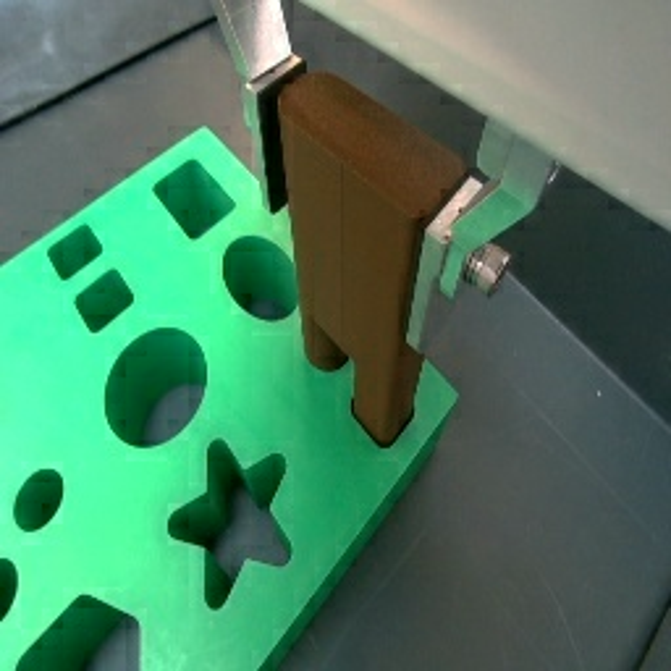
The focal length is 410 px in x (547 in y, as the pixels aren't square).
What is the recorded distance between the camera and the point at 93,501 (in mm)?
186

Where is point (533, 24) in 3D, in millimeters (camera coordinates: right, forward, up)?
(33, 64, 37)

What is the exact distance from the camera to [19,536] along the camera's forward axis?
180 mm

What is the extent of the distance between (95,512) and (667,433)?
0.32 metres

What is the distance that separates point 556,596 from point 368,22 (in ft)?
0.75

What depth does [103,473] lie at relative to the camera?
0.629ft

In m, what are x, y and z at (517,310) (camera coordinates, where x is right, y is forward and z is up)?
(0.134, 0.289, 0.013)

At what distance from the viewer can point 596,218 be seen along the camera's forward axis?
0.25m

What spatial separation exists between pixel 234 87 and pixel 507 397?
0.33 m

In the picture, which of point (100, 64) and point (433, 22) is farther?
point (100, 64)

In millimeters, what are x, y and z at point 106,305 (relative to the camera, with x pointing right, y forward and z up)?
(-137, 251, 14)

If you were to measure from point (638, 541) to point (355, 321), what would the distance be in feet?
0.65

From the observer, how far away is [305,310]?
0.18 m

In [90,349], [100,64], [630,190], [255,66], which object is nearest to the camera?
[630,190]

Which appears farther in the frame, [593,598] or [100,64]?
[100,64]

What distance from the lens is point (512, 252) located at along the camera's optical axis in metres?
0.30

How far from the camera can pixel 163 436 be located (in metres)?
0.25

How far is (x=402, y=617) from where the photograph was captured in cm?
21.0

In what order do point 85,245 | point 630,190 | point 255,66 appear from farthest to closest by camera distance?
point 85,245
point 255,66
point 630,190

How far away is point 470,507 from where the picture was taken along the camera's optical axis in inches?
9.15

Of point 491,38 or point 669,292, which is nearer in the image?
point 491,38

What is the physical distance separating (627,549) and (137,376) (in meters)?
0.28

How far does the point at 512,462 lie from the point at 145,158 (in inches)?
13.41
